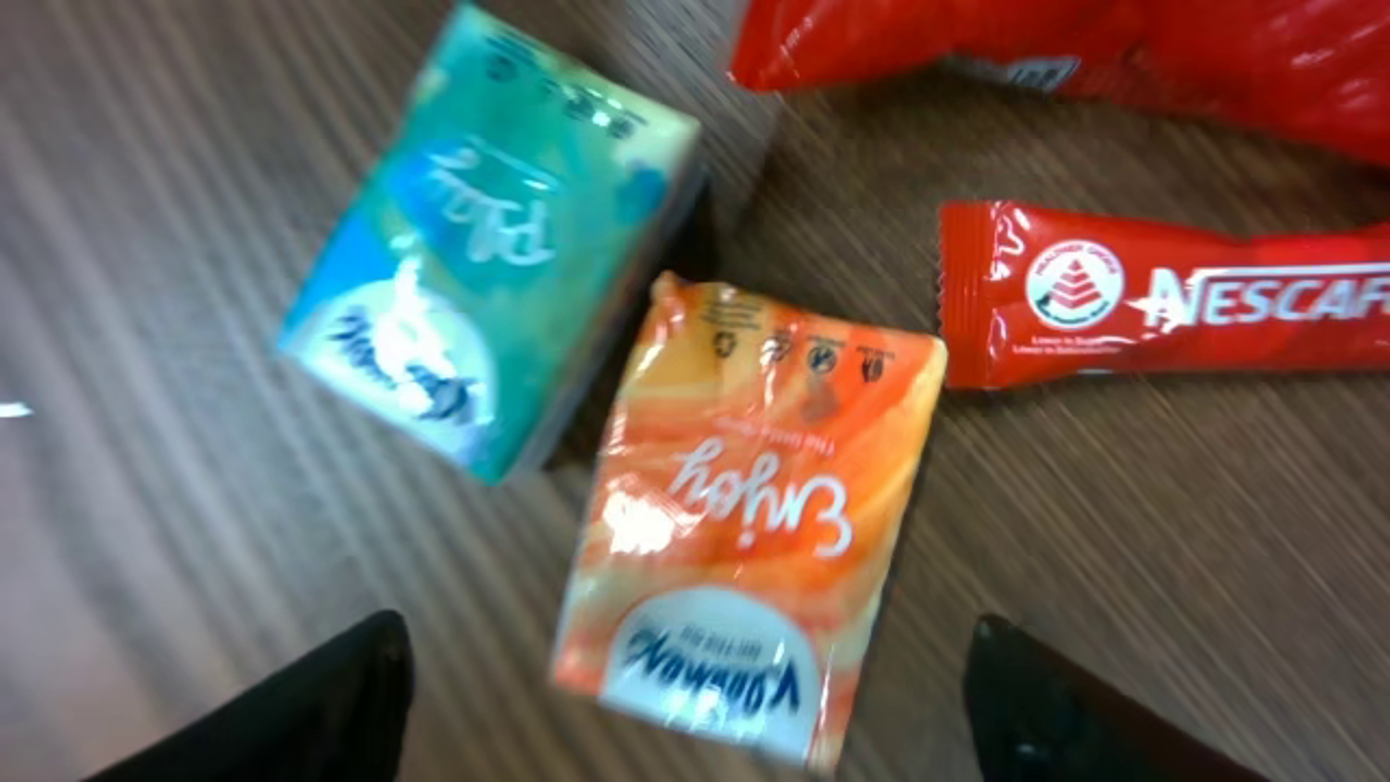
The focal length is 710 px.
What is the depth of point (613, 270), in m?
0.118
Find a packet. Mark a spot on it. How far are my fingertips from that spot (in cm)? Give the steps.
Where the fingertips would meet: pixel (686, 648), depth ≈ 9.5 cm
Packet: pixel (774, 405), depth ≈ 11.5 cm
Forward = object depth - fingertip depth = 11.5 - 9.5 = 2.0 cm
Right of the fingertips ≈ 1.4 cm
Down from the fingertips ≈ -3.2 cm
Distance = sqrt(forward^2 + right^2 + down^2) = sqrt(2.0^2 + 1.4^2 + (-3.2)^2) = 4.0 cm
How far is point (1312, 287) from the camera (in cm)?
11.6
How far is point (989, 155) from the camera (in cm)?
14.0
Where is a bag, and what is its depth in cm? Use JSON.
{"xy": [1267, 64], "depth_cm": 10.7}
